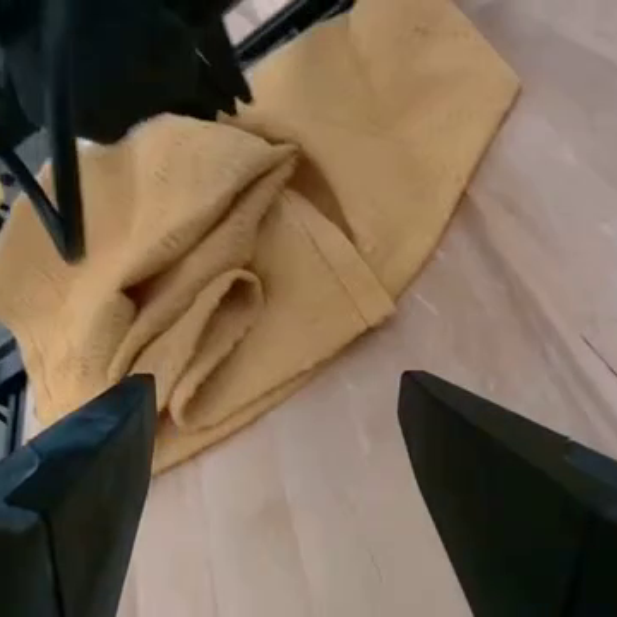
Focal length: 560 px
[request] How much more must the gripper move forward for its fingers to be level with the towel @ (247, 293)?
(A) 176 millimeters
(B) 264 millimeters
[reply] A
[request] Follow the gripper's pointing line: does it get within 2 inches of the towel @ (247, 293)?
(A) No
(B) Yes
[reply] B
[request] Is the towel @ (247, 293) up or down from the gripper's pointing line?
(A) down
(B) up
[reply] A
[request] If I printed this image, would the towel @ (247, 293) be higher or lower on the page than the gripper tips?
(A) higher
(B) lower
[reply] A
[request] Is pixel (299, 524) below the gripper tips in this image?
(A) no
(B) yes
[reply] B
